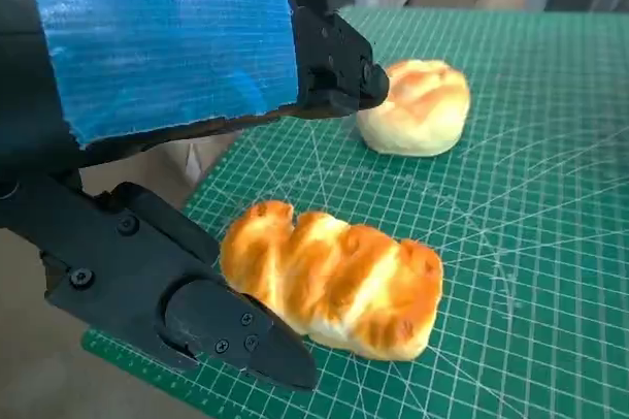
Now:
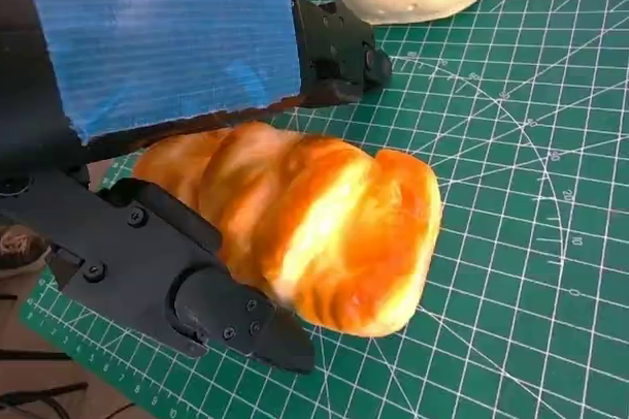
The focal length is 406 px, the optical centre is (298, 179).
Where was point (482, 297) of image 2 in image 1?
[463, 337]
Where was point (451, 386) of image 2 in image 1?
[447, 394]
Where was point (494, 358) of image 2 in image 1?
[473, 375]
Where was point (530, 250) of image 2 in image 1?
[491, 309]
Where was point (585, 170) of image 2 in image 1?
[520, 263]
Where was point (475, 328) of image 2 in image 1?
[460, 357]
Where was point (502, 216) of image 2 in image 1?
[473, 287]
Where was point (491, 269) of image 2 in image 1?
[467, 320]
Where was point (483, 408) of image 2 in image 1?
[468, 406]
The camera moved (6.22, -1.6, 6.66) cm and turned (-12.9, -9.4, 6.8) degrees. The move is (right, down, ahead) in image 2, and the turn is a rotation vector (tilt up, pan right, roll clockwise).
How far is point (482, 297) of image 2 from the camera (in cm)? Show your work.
Match in image 1: (463, 337)
Lens distortion: small
Corrected for the turn = (463, 337) rotated by (12.9, 9.4, -6.8) degrees = (548, 223)
Disparity in y = 223 − 297 = -74 px
Pixels from centre = 223 − 179 = 44 px
Depth = (focal length × move down − pixels from centre × move ahead) ÷ disparity = (406 × (-1.6) − 44 × 6.66) ÷ (-74) = (-649.6 − 293.04) ÷ (-74) = -942.64 ÷ (-74) = 12.7 cm
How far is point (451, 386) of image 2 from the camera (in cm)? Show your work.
Match in image 1: (447, 394)
Lens distortion: small
Corrected for the turn = (447, 394) rotated by (12.9, 9.4, -6.8) degrees = (531, 278)
Disparity in y = 278 − 386 = -108 px
Pixels from centre = 278 − 179 = 99 px
Depth = (focal length × move down − pixels from centre × move ahead) ÷ disparity = (406 × (-1.6) − 99 × 6.66) ÷ (-108) = (-649.6 − 659.34) ÷ (-108) = -1308.94 ÷ (-108) = 12.1 cm
